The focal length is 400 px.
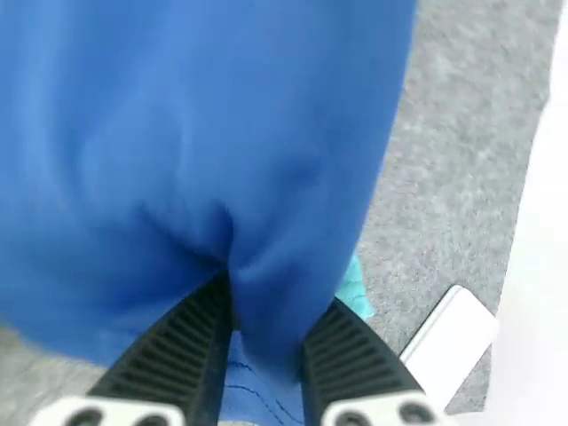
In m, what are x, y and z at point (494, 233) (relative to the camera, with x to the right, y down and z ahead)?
(0.176, 0.018, 0.349)

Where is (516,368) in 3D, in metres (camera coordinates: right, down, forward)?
(0.219, 0.151, 0.390)

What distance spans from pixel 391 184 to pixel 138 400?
0.810ft

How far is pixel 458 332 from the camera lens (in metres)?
0.347

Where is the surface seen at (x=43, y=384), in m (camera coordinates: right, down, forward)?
(-0.142, 0.098, 0.228)

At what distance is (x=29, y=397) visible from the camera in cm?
22.6

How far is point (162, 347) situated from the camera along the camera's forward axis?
3.62 inches

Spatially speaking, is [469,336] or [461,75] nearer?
[461,75]

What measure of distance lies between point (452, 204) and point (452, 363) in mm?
141

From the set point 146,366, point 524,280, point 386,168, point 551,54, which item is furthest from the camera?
point 524,280

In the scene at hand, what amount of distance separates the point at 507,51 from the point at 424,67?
0.081 m

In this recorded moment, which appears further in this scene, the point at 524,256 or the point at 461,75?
the point at 524,256

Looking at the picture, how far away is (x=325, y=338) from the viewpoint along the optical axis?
3.90 inches

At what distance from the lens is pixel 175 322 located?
0.100m

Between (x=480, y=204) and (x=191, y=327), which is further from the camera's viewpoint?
(x=480, y=204)

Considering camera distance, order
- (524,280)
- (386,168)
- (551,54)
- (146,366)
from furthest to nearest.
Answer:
(524,280) → (551,54) → (386,168) → (146,366)

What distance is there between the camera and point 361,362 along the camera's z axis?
9.0 centimetres

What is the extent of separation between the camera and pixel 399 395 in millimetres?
78

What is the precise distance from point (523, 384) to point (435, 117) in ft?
0.945

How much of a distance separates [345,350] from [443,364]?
0.960 feet

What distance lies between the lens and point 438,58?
0.288m

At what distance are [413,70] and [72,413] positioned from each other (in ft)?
0.916

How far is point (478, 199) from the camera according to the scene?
0.332 meters
